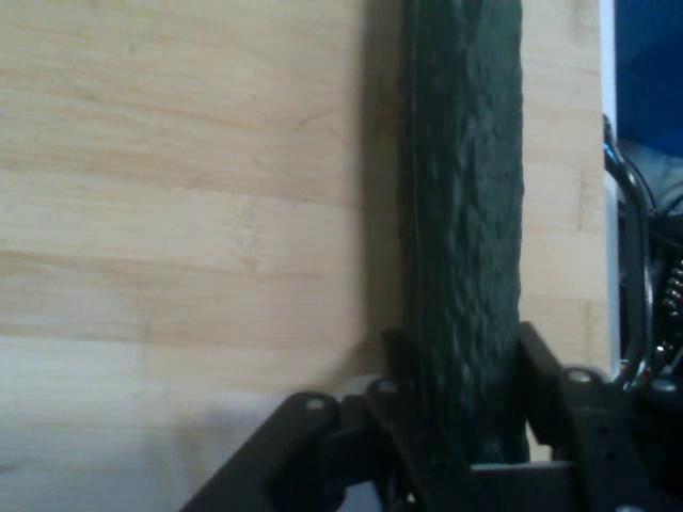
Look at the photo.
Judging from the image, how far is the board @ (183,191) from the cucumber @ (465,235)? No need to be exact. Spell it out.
Nine centimetres
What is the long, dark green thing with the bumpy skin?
It looks like a cucumber.
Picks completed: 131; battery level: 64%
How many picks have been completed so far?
So far, 131 picks have been completed.
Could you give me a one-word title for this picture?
Cucumber
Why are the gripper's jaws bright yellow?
They aren't yellow; they're black.
